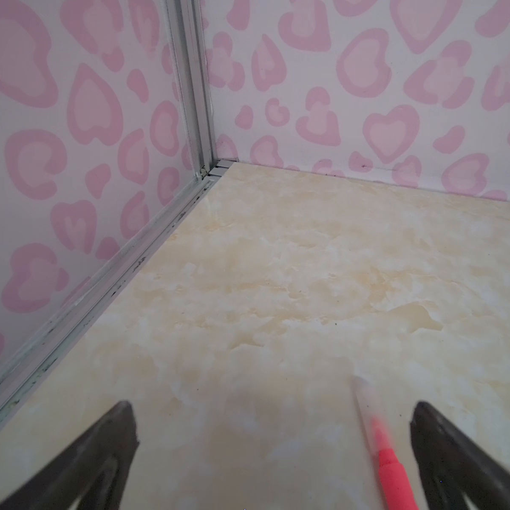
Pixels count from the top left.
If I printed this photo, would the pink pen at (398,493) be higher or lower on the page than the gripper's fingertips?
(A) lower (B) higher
(A)

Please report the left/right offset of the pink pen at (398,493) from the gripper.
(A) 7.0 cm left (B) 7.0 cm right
(B)

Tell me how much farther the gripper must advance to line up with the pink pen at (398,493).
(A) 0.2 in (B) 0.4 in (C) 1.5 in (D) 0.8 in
(D)

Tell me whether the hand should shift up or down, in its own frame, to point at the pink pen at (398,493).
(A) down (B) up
(A)

